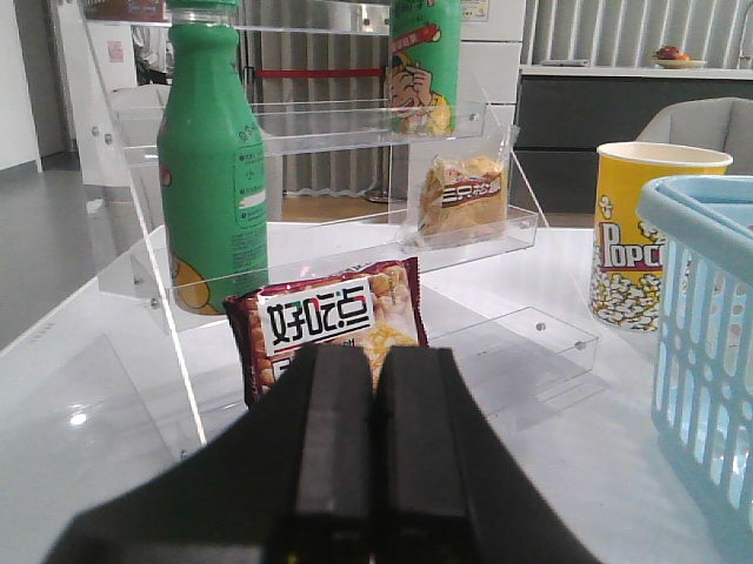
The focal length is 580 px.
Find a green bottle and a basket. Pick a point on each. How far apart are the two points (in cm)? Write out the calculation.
Green bottle: pixel (212, 165), depth ≈ 35.0 cm
Basket: pixel (706, 295), depth ≈ 33.6 cm
Gap in the image plane ≈ 30.0 cm
Depth gap = 35.0 - 33.6 = 1.4 cm
Straight-line distance = sqrt(gap in the image plane^2 + depth gap^2) = sqrt(30.0^2 + 1.4^2) = 30.0 cm
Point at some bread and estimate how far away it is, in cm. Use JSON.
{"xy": [464, 194], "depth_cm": 48.1}
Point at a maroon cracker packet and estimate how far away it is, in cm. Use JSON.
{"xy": [337, 323], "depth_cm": 37.5}
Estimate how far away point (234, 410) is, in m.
0.46
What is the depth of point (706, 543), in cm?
34.0
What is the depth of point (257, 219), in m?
0.38
